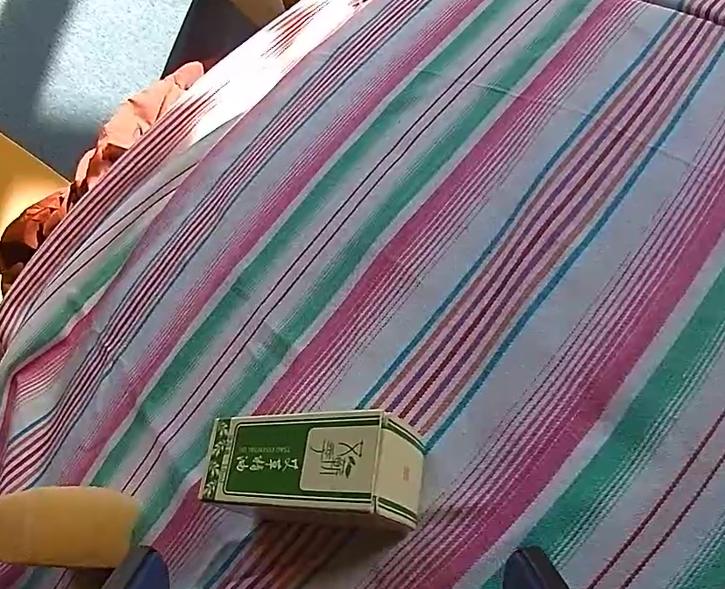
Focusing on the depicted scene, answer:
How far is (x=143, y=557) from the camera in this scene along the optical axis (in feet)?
0.31

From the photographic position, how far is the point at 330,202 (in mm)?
254

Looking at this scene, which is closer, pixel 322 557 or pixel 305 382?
pixel 322 557

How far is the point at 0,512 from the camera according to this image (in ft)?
0.62

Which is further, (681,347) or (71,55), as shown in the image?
(71,55)

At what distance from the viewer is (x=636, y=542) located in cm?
12.2

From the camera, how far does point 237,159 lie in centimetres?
31.7

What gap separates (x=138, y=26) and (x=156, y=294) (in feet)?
2.01

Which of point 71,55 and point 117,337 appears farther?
point 71,55

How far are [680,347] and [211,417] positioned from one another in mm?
188

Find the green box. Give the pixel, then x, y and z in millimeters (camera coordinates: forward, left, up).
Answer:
(315, 468), at (153, 14, -51)

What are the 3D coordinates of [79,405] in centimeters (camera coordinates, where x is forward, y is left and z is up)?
(28.6, 16.9, -6.0)

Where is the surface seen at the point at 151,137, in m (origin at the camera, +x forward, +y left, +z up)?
(0.365, 0.151, 0.122)

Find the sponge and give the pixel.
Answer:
(56, 525)

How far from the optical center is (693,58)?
0.631 feet

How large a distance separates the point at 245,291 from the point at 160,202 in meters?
0.13

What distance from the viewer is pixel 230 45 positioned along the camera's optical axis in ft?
2.52

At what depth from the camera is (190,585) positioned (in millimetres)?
187

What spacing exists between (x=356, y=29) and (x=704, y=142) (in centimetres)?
23.4
